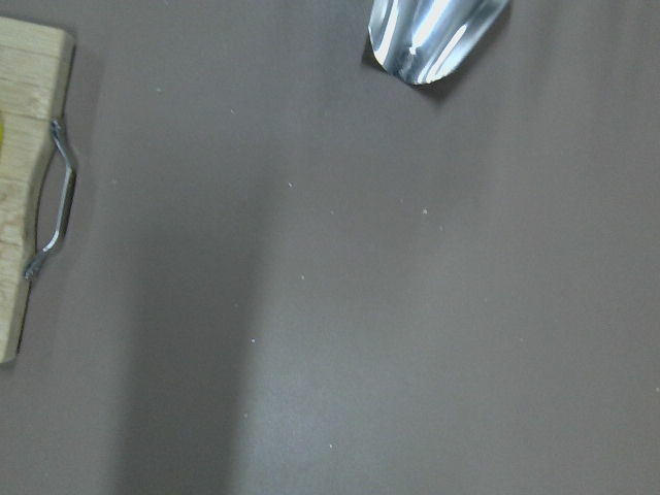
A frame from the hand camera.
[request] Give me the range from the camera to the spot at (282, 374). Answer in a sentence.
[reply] The spot at (282, 374) has a depth from the camera of 350 mm.
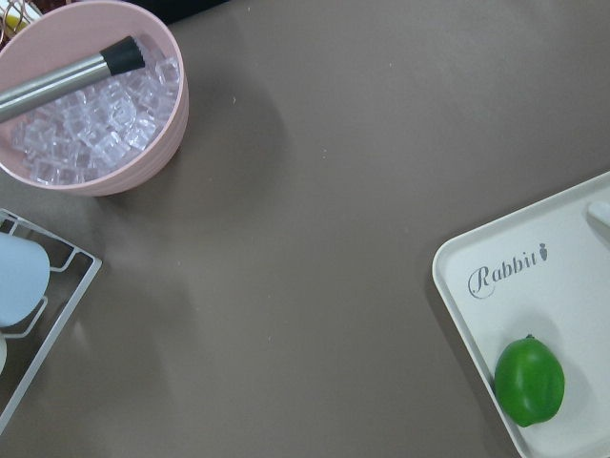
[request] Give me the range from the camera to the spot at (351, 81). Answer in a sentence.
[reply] The spot at (351, 81) has a depth from the camera of 492 mm.
